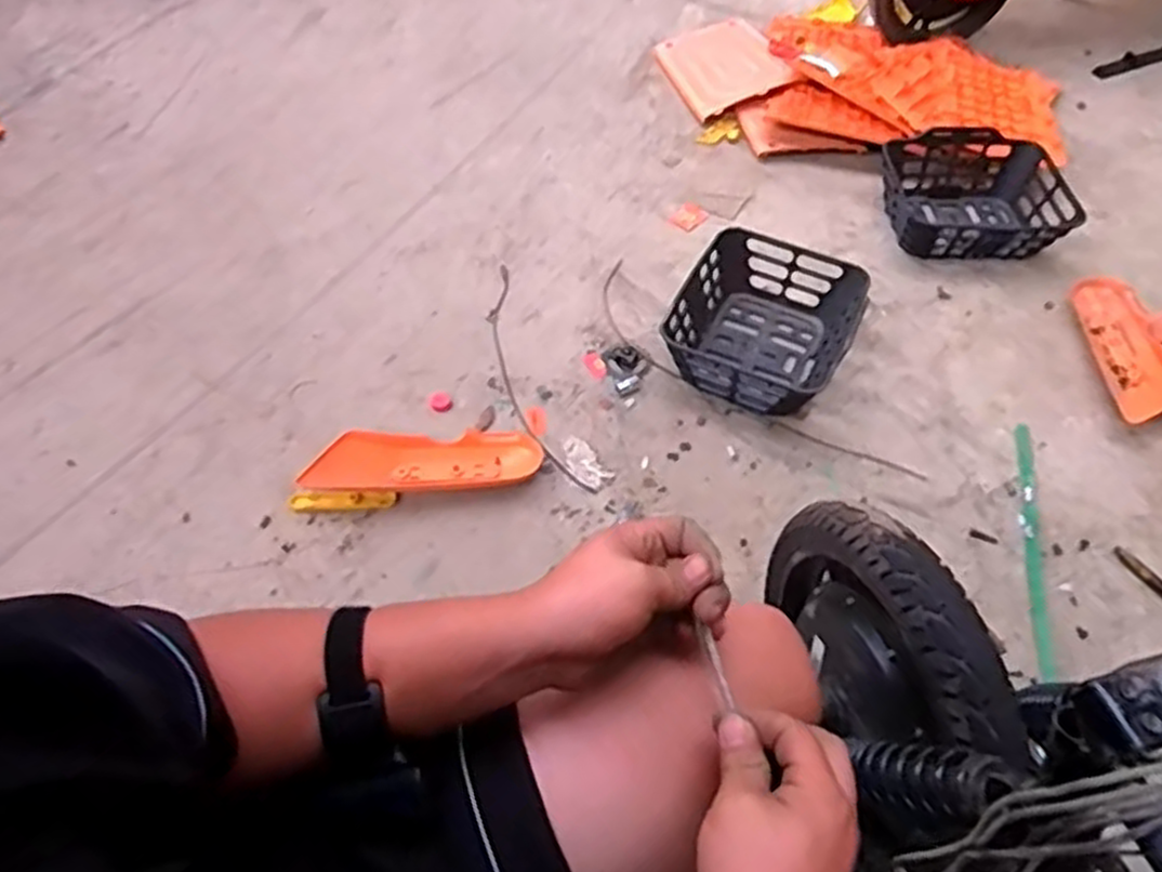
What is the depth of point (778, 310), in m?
1.333
